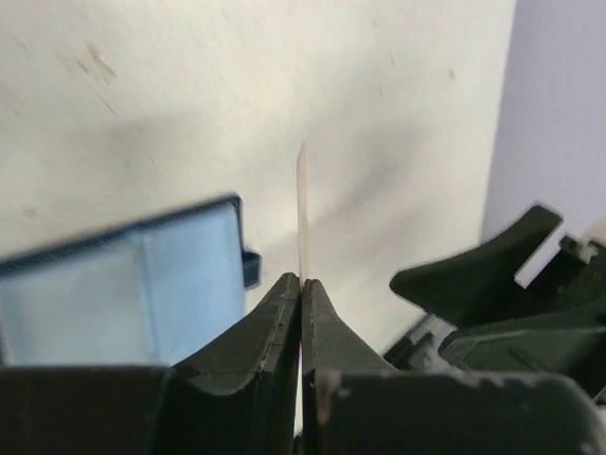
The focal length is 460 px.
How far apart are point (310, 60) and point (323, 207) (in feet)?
0.385

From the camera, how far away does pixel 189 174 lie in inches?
10.78

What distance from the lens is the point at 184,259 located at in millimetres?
272

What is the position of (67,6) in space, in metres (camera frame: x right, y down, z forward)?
(-0.102, -0.096, 0.201)

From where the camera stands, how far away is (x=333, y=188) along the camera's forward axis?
389mm

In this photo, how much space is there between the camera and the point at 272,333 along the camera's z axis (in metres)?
0.095

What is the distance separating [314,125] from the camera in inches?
13.71

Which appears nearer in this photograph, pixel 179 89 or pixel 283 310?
pixel 283 310

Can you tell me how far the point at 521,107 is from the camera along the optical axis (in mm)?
659

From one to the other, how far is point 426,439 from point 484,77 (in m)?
0.632

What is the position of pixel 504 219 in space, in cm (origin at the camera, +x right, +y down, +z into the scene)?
(32.4, -1.4, 72.4)

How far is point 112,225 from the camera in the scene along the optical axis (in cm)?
24.5

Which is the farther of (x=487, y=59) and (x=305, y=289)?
(x=487, y=59)

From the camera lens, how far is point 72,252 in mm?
226

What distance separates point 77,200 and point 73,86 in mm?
54

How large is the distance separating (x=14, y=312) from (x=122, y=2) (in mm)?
152

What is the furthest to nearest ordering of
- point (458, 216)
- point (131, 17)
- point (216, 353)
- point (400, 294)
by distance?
1. point (458, 216)
2. point (400, 294)
3. point (131, 17)
4. point (216, 353)

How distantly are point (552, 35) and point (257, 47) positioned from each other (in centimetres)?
50.9

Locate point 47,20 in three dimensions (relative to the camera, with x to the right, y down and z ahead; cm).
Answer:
(-10.8, -8.8, 19.7)

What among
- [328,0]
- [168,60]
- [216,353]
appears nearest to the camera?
[216,353]

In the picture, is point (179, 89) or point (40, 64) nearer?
point (40, 64)

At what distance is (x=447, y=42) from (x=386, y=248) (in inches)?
8.95

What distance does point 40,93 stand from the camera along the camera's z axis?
0.203 meters
